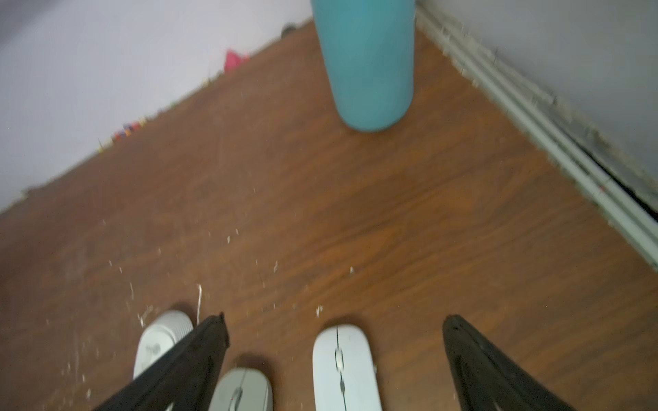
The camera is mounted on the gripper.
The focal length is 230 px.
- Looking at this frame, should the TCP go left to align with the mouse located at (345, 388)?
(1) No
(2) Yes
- (1) No
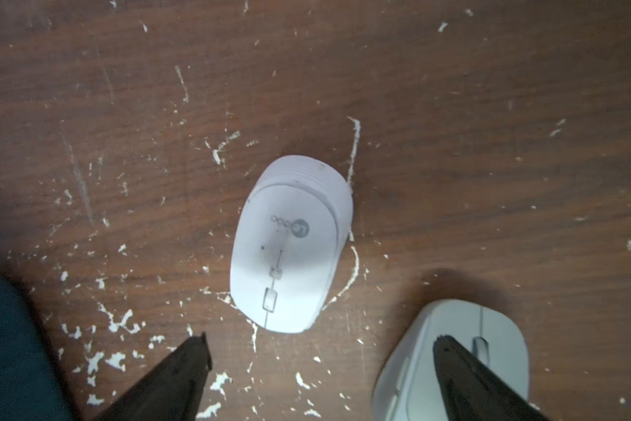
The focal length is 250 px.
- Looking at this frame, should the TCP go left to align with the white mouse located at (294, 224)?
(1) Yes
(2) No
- (1) Yes
